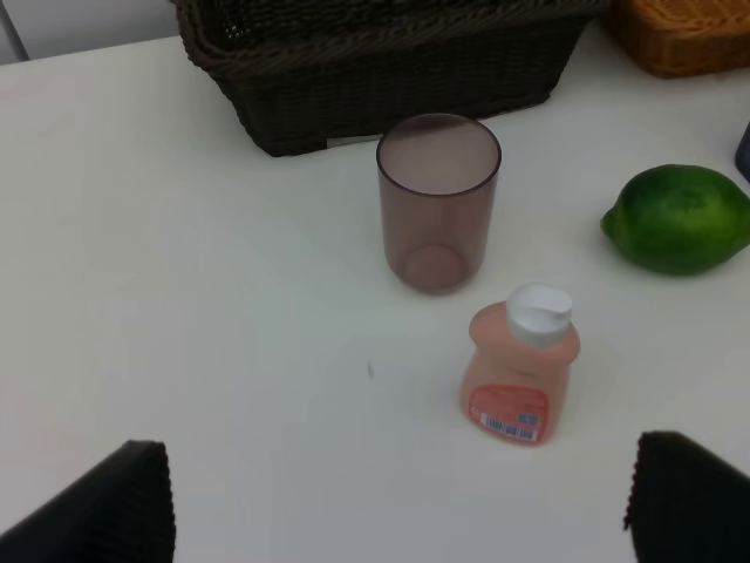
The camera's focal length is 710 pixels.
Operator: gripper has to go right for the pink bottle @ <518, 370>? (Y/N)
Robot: Y.
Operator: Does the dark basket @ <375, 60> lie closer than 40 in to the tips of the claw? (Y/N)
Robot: Y.
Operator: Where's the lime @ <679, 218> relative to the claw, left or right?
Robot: right
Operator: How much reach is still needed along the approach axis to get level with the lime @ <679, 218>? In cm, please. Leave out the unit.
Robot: 30.0
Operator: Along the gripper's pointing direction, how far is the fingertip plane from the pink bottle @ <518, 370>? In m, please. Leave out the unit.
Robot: 0.188
